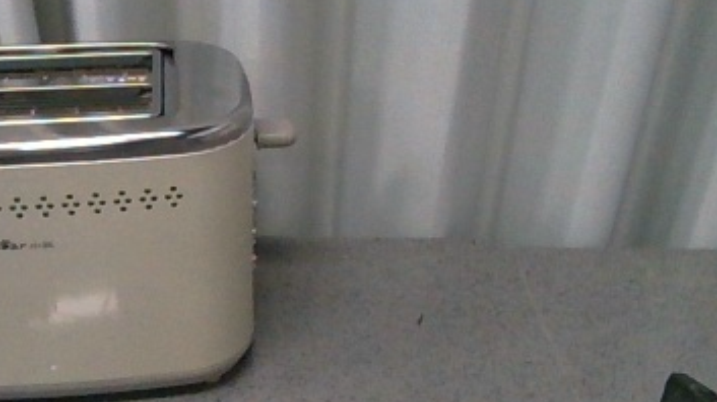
Operator: To place a cup beside the side lever on the side away from the toaster, should it go left or right of the side lever in the image?
Robot: right
Operator: To set a cup down right next to the toaster, which side of the image should it go on, right or left?
Robot: left
